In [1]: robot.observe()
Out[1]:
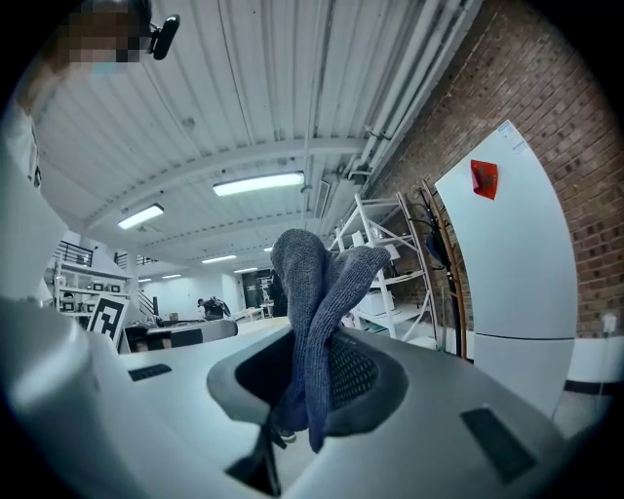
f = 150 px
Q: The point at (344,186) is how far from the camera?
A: 2.21 m
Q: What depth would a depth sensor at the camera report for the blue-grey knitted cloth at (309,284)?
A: 0.10 m
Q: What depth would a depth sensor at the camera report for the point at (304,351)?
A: 0.09 m
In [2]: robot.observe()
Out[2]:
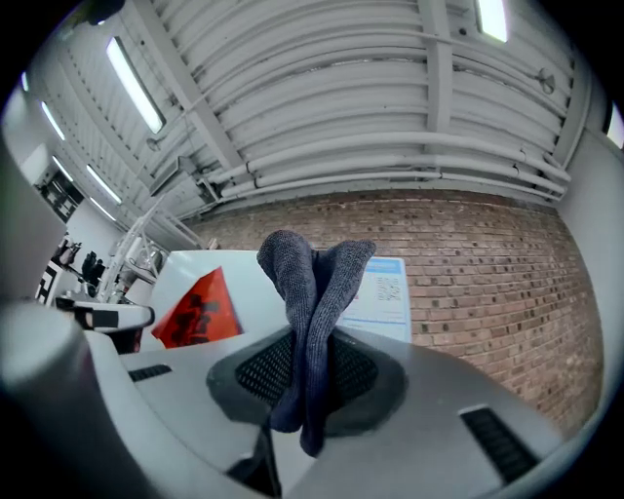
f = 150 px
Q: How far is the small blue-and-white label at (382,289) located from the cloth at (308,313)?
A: 0.09 m
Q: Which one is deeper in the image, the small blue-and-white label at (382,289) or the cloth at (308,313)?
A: the small blue-and-white label
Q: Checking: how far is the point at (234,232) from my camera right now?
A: 1.34 m
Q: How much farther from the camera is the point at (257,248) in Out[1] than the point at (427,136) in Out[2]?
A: 3.37 m
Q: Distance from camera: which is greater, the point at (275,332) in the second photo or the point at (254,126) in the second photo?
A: the point at (254,126) in the second photo
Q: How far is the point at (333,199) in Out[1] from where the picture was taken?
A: 2.59 m
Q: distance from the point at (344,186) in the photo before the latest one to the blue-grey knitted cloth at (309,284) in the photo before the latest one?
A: 2.43 m
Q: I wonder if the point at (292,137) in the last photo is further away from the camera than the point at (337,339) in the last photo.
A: yes
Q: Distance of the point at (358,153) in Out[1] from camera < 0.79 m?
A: no
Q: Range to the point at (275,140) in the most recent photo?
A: 1.21 m
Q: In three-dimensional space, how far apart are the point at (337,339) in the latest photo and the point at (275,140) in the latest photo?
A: 1.65 m
